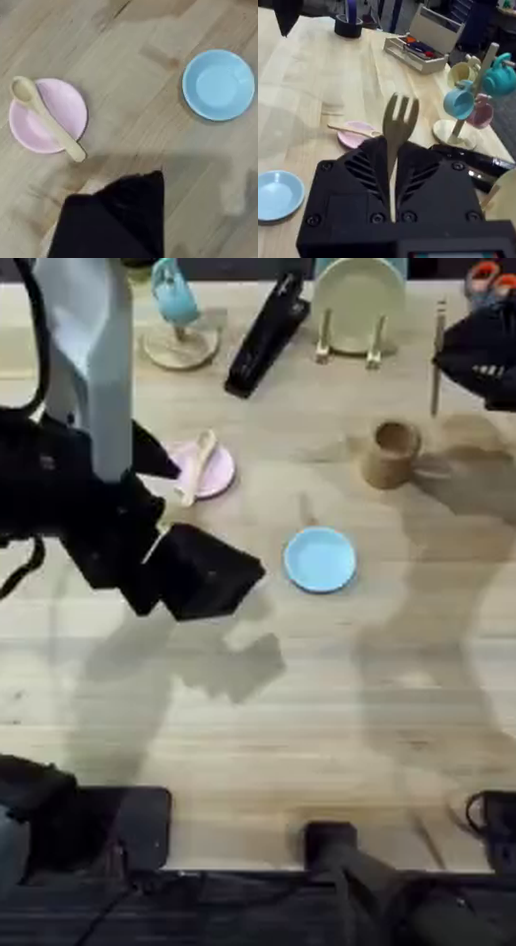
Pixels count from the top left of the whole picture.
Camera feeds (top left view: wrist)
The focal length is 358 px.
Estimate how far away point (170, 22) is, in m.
0.405
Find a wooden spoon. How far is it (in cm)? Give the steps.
Position in the image: (47, 118)
Opposite edges: (13, 79), (86, 154)
Span in the image = sqrt((86 - 13)^2 + (154 - 79)^2) = 105 px
Physical span: about 10.9 cm
Distance = focal length * physical span / span in the image = 358 * 10.9 / 105 = 37.2 cm
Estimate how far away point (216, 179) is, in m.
0.388
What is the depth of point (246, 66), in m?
0.391
